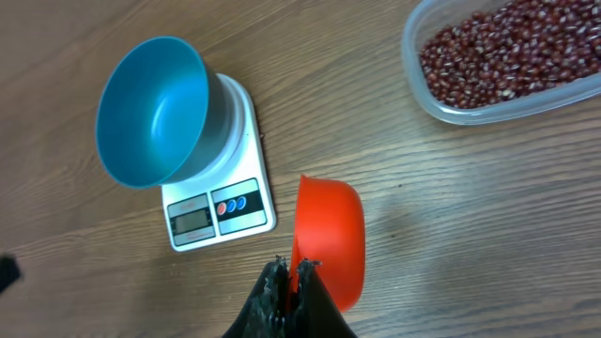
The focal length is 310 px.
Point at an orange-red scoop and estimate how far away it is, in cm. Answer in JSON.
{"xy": [329, 243], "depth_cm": 11.6}
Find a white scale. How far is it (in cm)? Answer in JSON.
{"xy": [218, 205], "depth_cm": 37.2}
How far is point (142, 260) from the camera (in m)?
0.435
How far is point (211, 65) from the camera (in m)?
0.439
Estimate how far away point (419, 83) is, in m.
0.245
